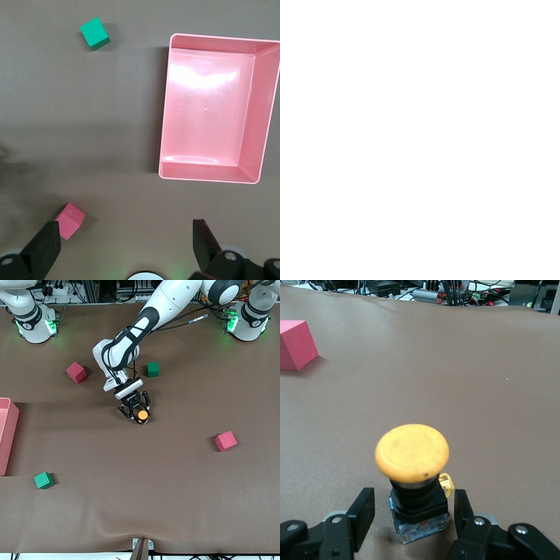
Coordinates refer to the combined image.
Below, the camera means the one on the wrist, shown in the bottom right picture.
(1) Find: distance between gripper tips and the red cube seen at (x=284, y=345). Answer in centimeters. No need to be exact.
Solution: 31 cm
